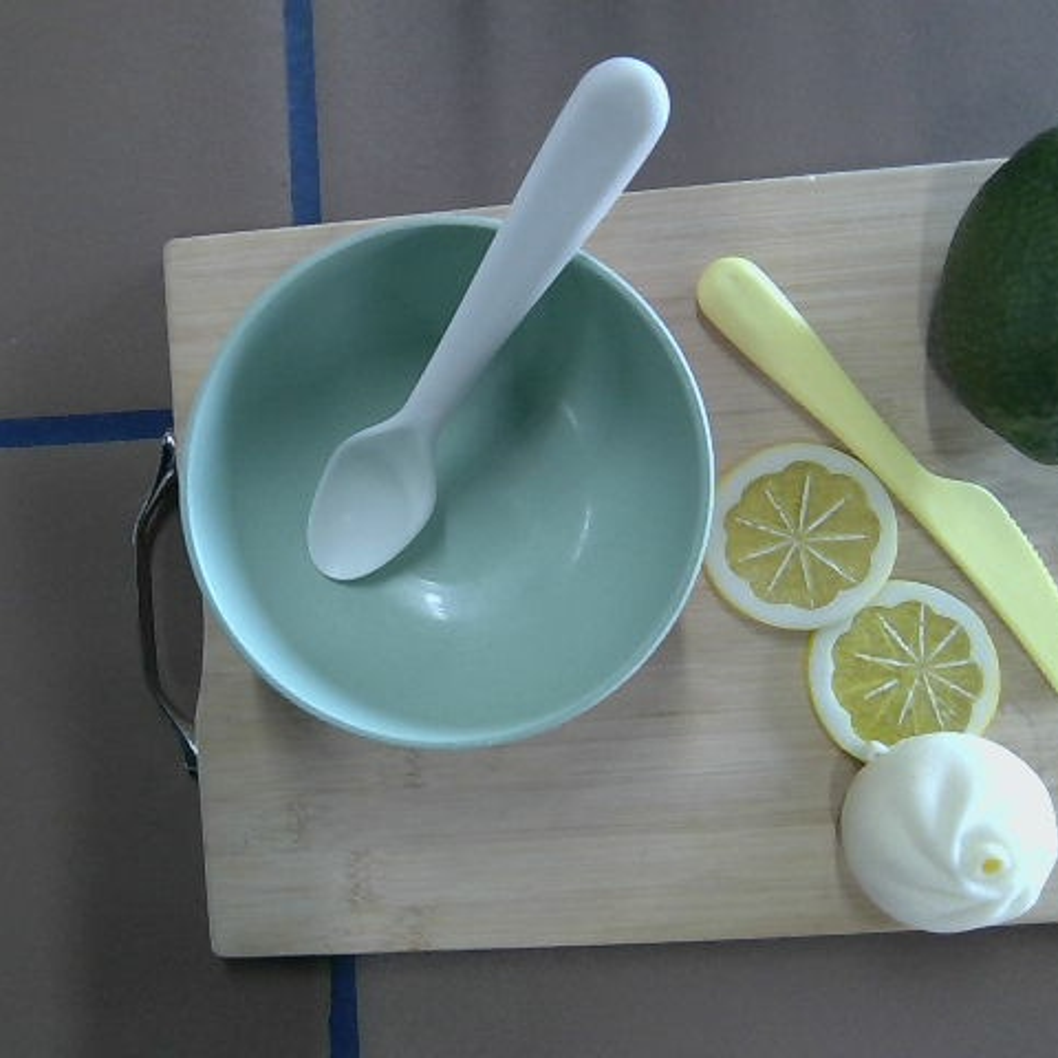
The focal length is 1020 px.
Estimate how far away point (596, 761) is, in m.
0.328
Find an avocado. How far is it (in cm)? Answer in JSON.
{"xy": [1021, 287], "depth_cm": 27.6}
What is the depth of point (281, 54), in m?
0.354
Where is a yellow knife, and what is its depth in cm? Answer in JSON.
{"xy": [895, 463], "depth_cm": 32.0}
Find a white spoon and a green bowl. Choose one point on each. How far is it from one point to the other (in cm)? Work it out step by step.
White spoon: pixel (477, 333), depth ≈ 26.4 cm
Green bowl: pixel (448, 472), depth ≈ 31.3 cm
Gap in the image plane ≈ 3.4 cm
Depth gap = 31.3 - 26.4 = 4.9 cm
Total distance = sqrt(gap in the image plane^2 + depth gap^2) = sqrt(3.4^2 + 4.9^2) = 6.0 cm
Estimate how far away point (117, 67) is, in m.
0.359
